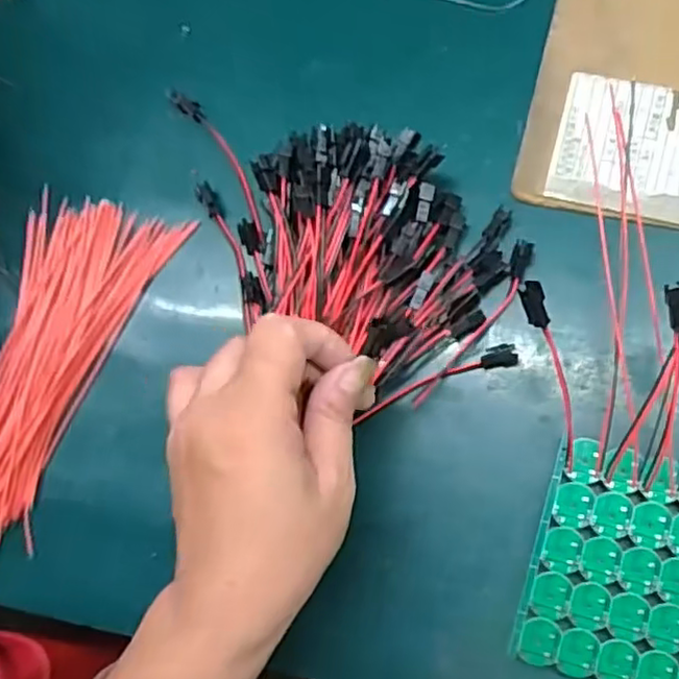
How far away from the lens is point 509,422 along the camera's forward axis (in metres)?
0.33

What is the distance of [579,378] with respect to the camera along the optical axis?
31.6cm

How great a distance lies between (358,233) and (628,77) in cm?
16.4

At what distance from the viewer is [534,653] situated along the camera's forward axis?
281 millimetres

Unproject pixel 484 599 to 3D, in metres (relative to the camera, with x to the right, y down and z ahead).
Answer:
(0.071, 0.128, 0.306)

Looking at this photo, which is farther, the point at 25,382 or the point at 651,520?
the point at 25,382

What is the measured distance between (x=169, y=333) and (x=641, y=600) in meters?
0.28

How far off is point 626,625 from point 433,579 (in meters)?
0.10

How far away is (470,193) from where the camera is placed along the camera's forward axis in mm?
358

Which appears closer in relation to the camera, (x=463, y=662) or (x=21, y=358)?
(x=463, y=662)

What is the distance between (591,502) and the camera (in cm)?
29.1

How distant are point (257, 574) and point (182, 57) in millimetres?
303

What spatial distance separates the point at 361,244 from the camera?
1.117ft

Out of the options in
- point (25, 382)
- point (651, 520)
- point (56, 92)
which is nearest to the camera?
point (651, 520)

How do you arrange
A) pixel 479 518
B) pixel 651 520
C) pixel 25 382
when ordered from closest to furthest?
pixel 651 520 → pixel 479 518 → pixel 25 382

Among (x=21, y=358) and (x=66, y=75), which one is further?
(x=66, y=75)

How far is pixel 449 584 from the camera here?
31.3 cm

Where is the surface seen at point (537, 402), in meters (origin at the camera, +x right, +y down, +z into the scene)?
(0.101, 0.032, 0.323)

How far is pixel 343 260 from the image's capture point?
0.34 m

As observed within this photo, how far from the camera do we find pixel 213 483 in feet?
0.83

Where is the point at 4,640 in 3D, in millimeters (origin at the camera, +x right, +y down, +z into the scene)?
(-309, 293, 684)

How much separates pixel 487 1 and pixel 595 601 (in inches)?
12.70

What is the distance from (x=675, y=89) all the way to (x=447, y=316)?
0.17m
